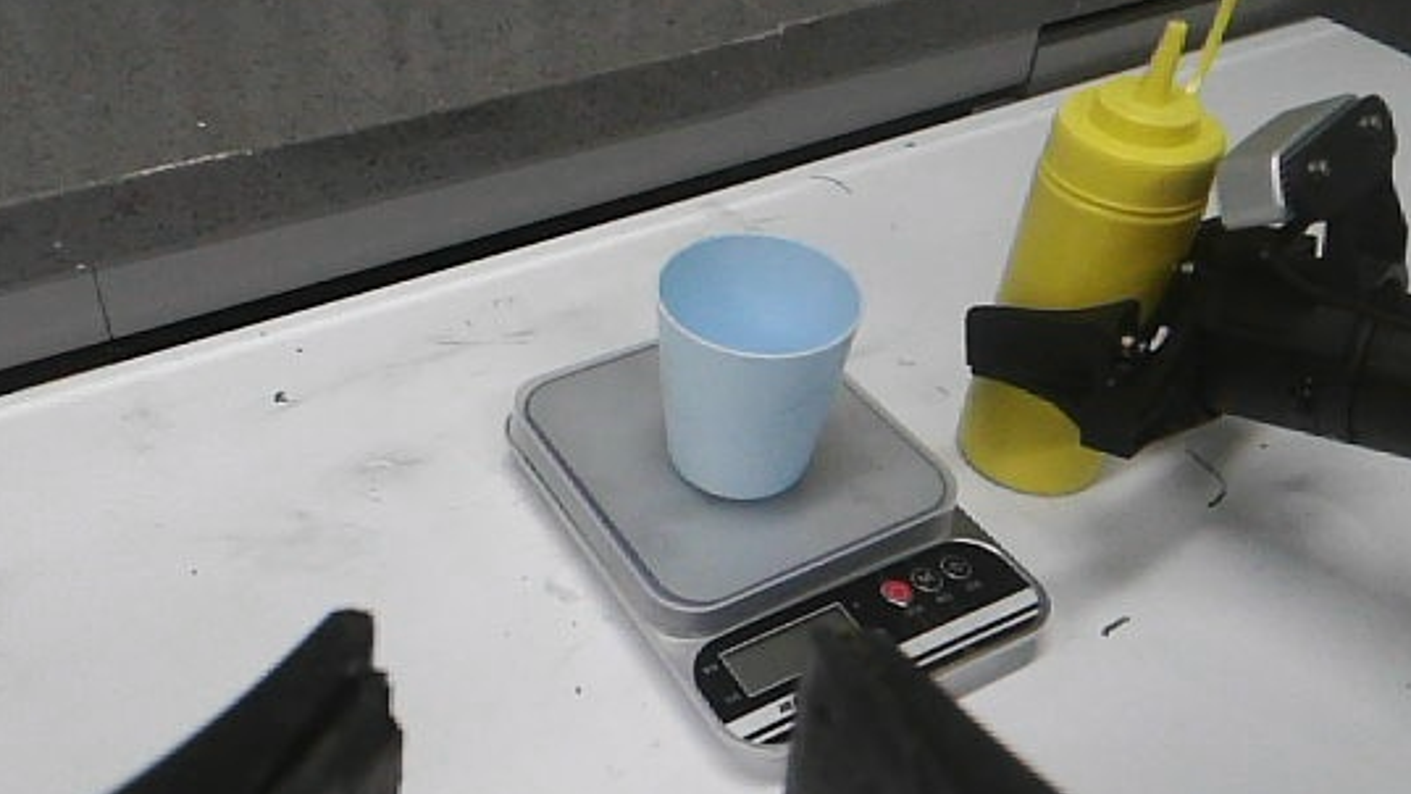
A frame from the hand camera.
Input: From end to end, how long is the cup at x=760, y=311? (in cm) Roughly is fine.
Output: 10 cm
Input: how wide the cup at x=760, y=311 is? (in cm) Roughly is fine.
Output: 7 cm
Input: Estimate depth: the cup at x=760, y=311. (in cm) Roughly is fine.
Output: 51 cm
